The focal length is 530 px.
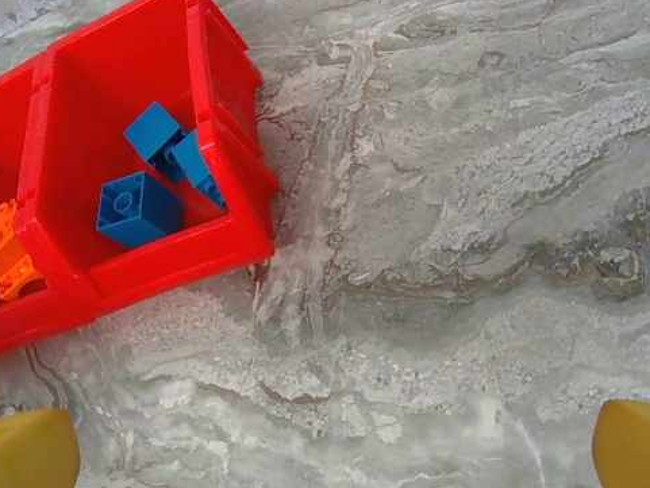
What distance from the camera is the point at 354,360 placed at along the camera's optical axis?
0.264 meters

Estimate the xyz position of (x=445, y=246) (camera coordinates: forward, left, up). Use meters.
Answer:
(0.267, -0.061, -0.001)

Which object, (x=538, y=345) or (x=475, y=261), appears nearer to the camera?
(x=538, y=345)

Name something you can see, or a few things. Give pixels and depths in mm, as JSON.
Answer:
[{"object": "tray", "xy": [138, 264], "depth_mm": 286}]

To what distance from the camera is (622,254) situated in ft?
0.759

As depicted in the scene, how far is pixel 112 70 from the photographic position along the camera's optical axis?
1.176 ft

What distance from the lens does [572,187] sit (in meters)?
0.251

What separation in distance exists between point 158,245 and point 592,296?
0.213m

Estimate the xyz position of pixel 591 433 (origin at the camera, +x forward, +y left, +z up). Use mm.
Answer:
(212, -107, -76)

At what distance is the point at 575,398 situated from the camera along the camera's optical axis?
0.218m

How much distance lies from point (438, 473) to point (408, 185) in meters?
0.144

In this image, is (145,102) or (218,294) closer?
(218,294)

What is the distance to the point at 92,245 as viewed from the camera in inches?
12.23

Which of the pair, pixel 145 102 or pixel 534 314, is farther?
pixel 145 102

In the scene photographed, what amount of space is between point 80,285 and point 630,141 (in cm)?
29.4

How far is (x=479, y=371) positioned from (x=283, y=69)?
23.9 centimetres

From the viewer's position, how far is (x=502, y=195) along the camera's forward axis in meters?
0.265

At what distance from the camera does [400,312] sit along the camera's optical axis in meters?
0.264
